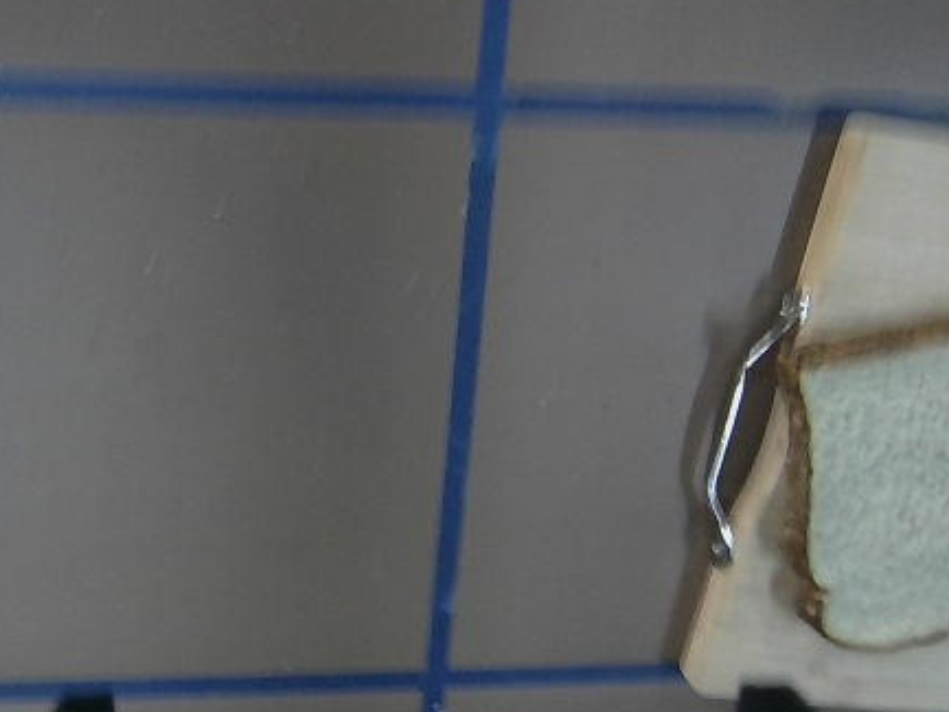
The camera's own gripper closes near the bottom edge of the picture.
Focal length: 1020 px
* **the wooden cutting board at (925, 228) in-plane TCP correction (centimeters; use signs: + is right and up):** (21.0, 7.3)
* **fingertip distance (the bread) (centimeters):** 33.2
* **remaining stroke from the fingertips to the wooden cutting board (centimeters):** 24.0
